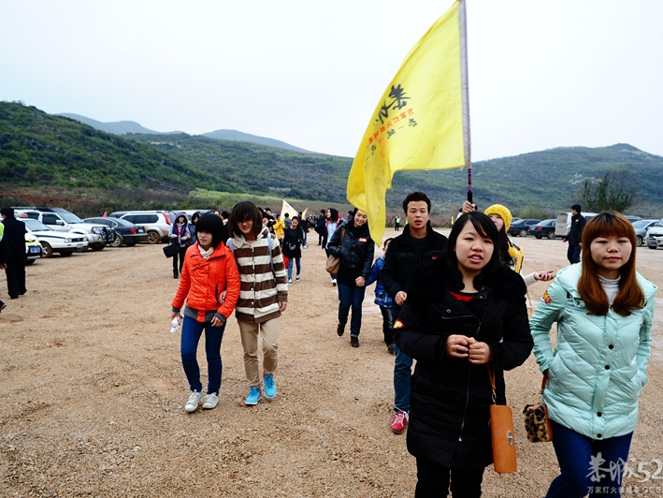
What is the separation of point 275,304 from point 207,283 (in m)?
0.71

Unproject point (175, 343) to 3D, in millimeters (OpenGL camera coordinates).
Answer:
(-2355, -1417, -6295)

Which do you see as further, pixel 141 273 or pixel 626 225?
pixel 141 273

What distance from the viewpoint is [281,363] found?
5.56 metres

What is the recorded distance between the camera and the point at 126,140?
210 ft

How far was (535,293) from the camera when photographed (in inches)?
419

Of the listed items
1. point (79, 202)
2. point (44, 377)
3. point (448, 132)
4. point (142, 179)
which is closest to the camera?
point (448, 132)

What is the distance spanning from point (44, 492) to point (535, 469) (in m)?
3.59

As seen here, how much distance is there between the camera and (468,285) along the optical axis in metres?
2.18

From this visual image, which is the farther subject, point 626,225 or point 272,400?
point 272,400

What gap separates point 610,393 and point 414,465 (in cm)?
166

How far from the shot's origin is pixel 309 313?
27.7ft

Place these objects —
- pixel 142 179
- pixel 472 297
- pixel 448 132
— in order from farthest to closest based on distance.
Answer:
pixel 142 179 → pixel 448 132 → pixel 472 297

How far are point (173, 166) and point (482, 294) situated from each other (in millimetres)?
68726

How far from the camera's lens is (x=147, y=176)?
53614 mm

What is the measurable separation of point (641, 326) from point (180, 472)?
3202mm

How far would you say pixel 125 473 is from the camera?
3.15 meters

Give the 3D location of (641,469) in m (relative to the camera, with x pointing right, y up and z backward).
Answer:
(2.38, -1.69, -3.26)

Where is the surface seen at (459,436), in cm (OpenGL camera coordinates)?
(63, -92, -206)

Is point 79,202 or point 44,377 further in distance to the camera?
point 79,202

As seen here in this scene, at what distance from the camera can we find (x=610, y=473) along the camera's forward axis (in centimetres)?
214

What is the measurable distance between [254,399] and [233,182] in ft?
230

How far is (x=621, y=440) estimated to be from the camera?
7.08 feet
